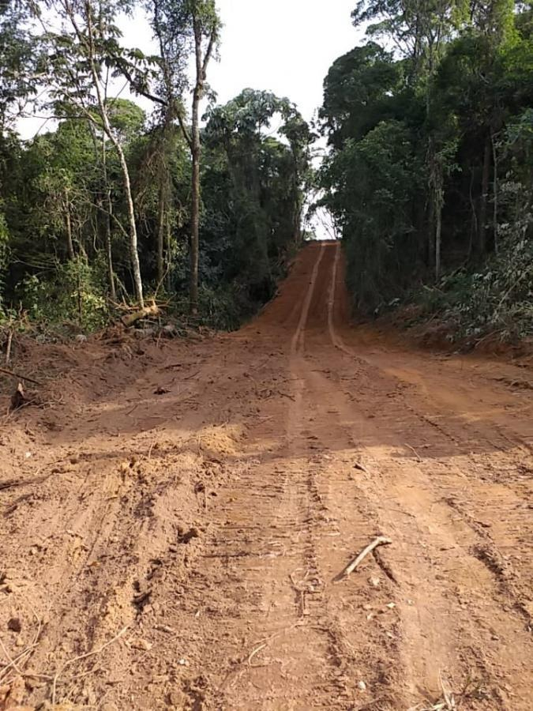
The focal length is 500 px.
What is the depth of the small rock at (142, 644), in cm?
236.5
